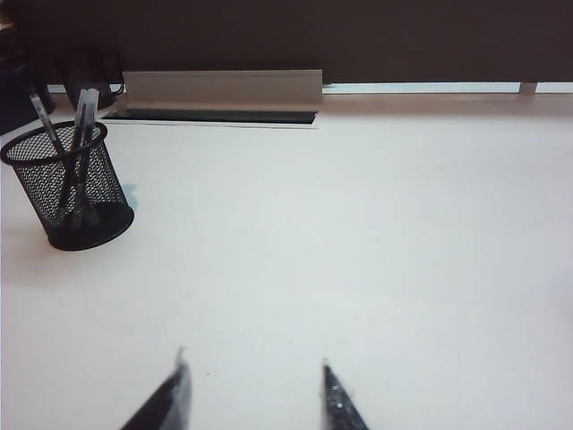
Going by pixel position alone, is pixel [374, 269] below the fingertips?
No
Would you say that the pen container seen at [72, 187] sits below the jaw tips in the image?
No
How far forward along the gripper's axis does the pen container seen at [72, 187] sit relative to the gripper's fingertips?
0.257 m
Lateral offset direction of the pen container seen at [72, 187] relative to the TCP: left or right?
Left
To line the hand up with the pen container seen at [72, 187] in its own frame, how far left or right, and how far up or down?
0.191 m left / 0.089 m down
